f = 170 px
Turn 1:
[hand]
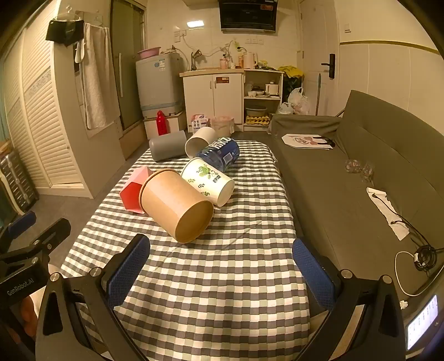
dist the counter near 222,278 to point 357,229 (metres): 0.543
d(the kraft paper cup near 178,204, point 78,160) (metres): 1.253
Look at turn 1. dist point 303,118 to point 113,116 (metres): 1.615
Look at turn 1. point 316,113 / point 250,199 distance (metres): 1.362
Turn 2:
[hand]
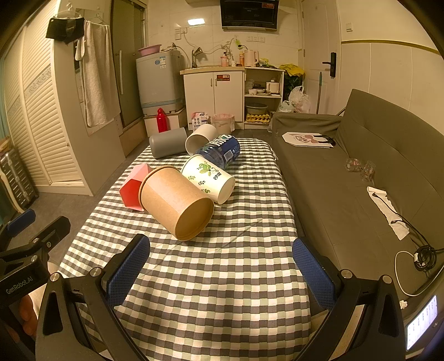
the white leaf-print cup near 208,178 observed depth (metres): 0.273
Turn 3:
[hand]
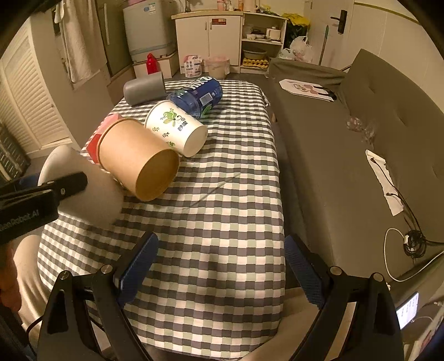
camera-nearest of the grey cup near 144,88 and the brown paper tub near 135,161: brown paper tub
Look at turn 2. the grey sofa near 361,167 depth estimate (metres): 0.695
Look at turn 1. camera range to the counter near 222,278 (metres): 0.194
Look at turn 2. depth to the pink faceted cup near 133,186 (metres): 0.263
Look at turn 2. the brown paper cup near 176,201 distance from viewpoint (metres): 0.206
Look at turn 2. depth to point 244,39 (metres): 1.624
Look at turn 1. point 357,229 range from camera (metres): 0.449
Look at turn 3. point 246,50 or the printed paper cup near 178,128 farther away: point 246,50
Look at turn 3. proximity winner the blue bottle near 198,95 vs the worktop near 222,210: worktop
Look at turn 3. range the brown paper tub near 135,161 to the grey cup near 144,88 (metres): 0.277
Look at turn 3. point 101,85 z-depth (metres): 1.049
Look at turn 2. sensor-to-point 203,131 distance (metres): 0.425
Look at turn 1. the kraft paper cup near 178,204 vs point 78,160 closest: kraft paper cup near 178,204
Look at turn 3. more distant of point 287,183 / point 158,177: point 287,183
